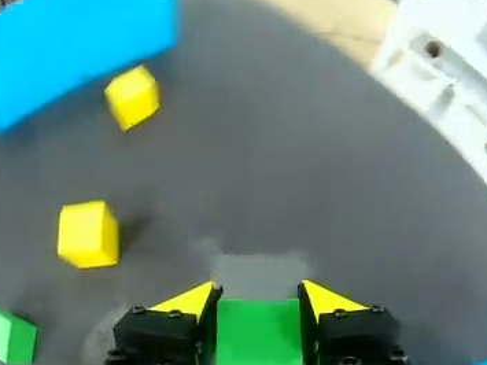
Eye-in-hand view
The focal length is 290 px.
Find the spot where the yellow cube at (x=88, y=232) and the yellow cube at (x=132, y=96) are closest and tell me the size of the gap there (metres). 0.083
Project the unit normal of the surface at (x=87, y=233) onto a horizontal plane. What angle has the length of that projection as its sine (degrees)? 4
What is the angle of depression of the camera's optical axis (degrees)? 59
